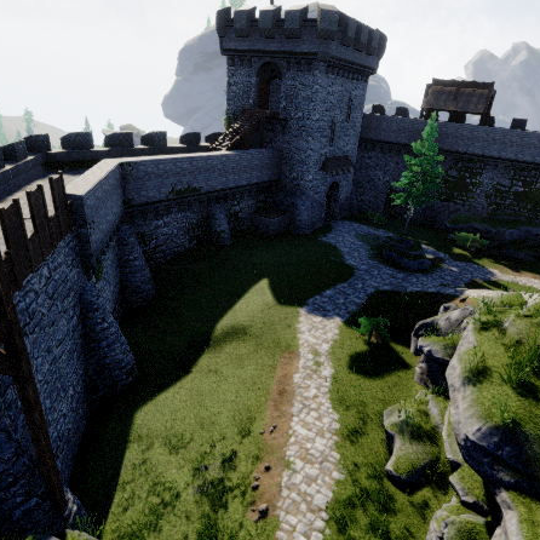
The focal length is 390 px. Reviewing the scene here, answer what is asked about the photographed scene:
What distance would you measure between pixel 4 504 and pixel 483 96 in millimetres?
45807

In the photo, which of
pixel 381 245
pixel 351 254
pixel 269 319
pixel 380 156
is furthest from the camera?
pixel 380 156

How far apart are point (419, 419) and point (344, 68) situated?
101 ft

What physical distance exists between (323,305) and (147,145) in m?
18.1

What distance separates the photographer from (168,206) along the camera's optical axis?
2725cm

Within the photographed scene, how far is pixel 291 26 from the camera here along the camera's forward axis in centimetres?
3123

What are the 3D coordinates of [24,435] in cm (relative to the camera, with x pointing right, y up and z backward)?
(-689, -470, -1108)

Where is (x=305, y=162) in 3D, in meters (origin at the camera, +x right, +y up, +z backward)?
(3.26, 9.33, -34.78)

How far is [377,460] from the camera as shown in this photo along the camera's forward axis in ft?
40.4

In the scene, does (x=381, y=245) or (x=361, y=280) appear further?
(x=381, y=245)

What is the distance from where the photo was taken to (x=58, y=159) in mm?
24448

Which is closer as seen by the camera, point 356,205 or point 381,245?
point 381,245

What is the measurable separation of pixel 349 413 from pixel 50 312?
11.2 m

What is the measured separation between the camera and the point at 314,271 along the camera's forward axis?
2723cm

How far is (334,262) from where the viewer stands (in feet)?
95.6

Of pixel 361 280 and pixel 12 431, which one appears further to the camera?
pixel 361 280

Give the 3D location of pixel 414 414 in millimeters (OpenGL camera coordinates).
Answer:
(5314, -5307, -13520)

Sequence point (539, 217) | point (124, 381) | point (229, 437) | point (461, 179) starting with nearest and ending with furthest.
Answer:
point (229, 437)
point (124, 381)
point (539, 217)
point (461, 179)

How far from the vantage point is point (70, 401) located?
15.0m

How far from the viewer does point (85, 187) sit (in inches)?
671

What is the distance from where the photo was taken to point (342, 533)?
10.2 metres

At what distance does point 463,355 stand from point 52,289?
1366cm

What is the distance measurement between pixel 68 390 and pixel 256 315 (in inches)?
402
